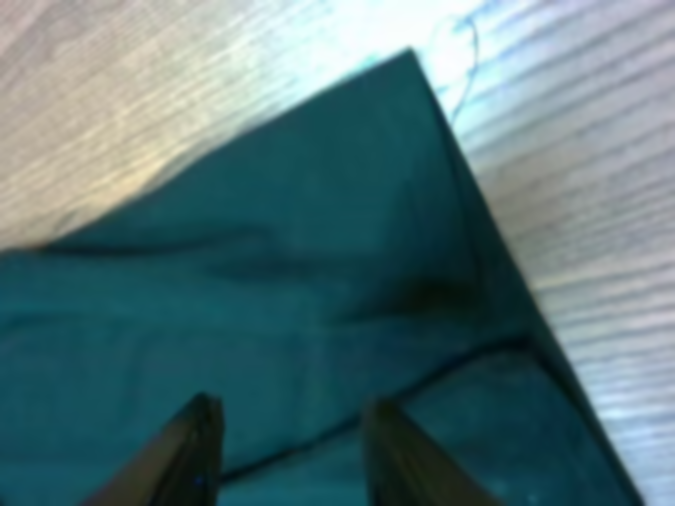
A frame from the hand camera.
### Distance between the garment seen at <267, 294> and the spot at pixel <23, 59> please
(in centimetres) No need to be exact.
19 cm

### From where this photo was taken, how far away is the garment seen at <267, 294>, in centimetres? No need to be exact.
24 cm

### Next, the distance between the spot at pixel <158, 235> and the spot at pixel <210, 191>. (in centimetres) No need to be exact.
4 cm

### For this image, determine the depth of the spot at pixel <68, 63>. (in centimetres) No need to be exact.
23 cm

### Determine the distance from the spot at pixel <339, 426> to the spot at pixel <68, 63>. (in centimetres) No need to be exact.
25 cm

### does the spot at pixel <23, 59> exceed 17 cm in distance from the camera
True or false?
true

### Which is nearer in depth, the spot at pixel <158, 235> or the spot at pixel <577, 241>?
the spot at pixel <577, 241>

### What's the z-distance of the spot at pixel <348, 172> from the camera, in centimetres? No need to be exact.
21 cm

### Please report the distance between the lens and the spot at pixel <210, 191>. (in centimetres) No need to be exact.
23 cm

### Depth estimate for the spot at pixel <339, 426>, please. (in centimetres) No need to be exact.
25 cm

